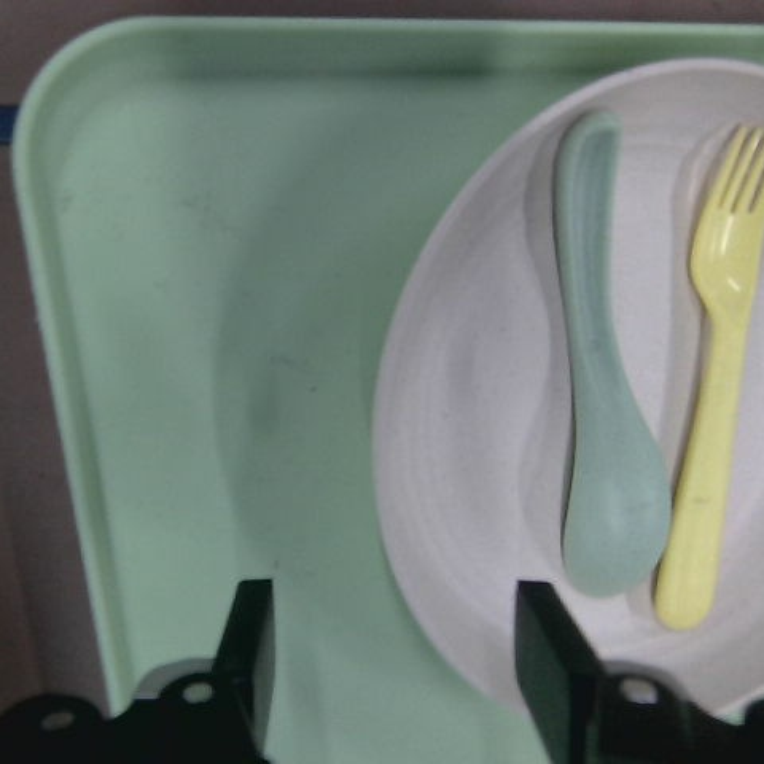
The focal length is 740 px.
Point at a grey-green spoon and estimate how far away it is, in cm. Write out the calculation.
Pixel: (621, 497)
Edge pixels: (606, 111), (618, 592)
Apparent span = √((618 − 606)² + (592 − 111)²) = 481 px
Actual span ≈ 15.2 cm
Depth = focal length × actual span / apparent span = 740 × 15.2 / 481 = 23.4 cm
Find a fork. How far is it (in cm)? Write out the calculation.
Pixel: (737, 207)
Edge pixels: (670, 626), (751, 128)
Apparent span = √((751 − 670)² + (626 − 128)²) = 505 px
Actual span ≈ 16.2 cm
Depth = focal length × actual span / apparent span = 740 × 16.2 / 505 = 23.7 cm
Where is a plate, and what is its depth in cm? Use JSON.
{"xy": [471, 398], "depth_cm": 23.0}
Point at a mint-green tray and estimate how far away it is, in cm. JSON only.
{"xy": [234, 183], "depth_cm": 20.1}
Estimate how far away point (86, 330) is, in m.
0.196
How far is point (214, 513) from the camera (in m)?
0.214
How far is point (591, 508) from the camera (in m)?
0.236
